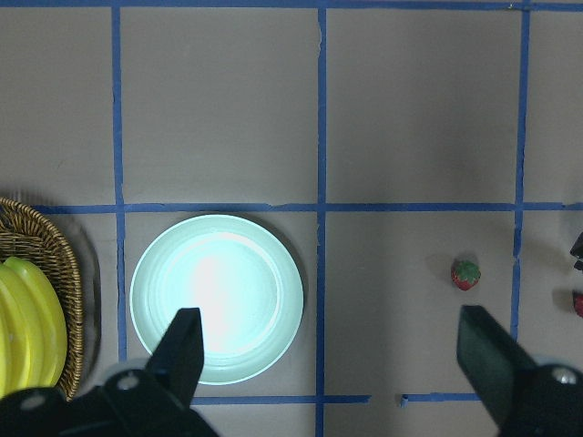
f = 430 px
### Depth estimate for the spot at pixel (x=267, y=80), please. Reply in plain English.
It's about 499 mm away.

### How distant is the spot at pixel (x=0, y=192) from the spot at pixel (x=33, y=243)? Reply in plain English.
About 74 mm, straight-line.

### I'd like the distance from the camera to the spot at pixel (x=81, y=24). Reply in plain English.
Estimated at 489 mm.

